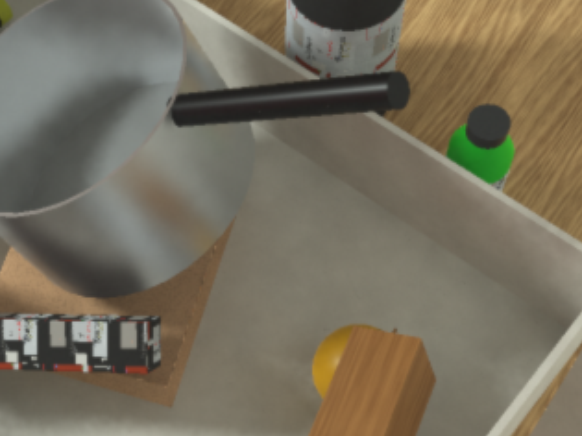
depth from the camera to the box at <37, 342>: 0.927 m.
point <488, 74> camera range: 1.141 m.
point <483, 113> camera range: 0.974 m.
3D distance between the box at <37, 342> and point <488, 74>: 0.454 m.
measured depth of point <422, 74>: 1.140 m.
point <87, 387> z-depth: 1.007 m.
